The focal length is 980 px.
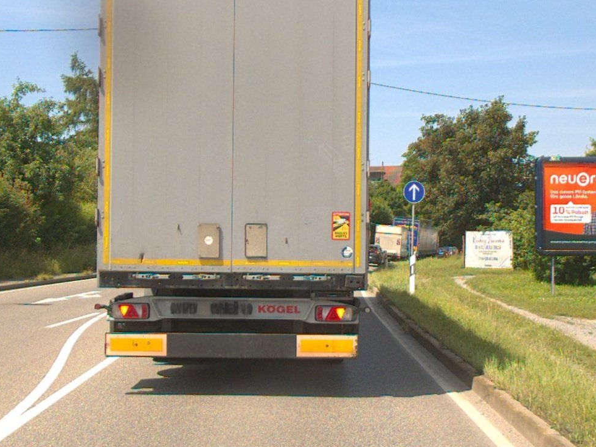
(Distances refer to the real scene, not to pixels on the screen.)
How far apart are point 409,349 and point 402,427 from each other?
5.53 metres

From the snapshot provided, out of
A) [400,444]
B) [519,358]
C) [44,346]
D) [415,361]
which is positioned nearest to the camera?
[400,444]

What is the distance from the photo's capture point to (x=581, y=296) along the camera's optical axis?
28.8m

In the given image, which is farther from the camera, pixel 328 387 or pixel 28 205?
pixel 28 205

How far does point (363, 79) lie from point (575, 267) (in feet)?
93.8

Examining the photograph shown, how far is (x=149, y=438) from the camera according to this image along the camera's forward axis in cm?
727

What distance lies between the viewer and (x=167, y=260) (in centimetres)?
908

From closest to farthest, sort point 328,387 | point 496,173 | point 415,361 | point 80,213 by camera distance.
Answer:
point 328,387 → point 415,361 → point 80,213 → point 496,173

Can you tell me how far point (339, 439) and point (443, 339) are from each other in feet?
19.9

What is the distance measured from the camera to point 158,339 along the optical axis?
927 centimetres

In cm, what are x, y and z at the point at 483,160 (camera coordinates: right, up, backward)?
(986, 318, -5223)

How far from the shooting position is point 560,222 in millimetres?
29802

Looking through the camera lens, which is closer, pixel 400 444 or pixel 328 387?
pixel 400 444

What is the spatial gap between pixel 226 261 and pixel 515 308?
54.3ft

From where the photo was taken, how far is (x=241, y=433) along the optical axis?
7.54 m

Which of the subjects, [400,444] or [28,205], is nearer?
[400,444]

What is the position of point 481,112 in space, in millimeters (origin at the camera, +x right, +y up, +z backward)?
(9948, 5728, -53103)

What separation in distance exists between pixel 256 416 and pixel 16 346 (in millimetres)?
5906

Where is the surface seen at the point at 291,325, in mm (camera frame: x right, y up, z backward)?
(-75, -1020, -10304)

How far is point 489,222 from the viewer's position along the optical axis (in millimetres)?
52758

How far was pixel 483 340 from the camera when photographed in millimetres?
12466

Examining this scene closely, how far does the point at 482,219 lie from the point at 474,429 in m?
46.1

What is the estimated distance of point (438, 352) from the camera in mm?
12645
